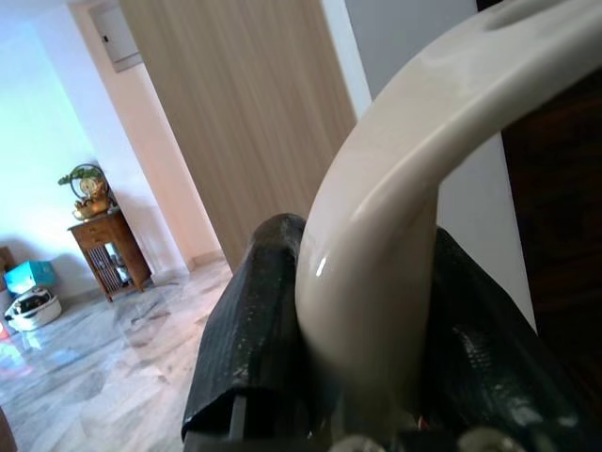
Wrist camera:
1. the camera and the point at (x=235, y=102) more than 40 cm apart?
Yes.
2. Find the distance between the point at (x=252, y=211) and the camera. (Unit: centimetres)
99.9 cm.
3. What's the camera's distance to the point at (x=565, y=425) in centimetres?
8.6 cm.
